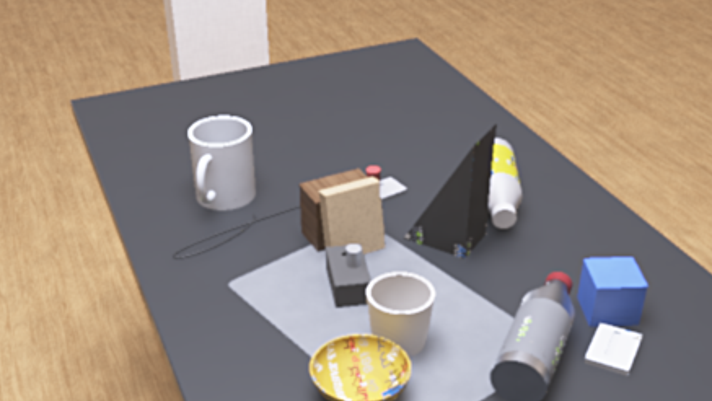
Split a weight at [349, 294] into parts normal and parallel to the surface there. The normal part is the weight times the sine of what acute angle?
Around 0°.
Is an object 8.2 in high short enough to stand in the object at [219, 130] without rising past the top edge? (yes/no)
No.
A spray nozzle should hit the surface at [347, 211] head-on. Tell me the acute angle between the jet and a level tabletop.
Around 12°.
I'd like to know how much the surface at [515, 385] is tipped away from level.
Around 90°.
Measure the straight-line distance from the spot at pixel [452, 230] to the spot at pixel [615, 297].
Around 8.7 in.
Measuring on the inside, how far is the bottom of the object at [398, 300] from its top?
Around 2.5 in.
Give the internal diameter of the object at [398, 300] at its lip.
Around 2.6 in.
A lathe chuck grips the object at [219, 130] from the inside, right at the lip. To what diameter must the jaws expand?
Around 3.1 in.
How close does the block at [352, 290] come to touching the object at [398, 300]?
Around 1.5 in.
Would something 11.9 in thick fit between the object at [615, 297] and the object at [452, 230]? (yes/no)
No.
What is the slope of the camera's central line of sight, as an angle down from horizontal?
Around 32°.
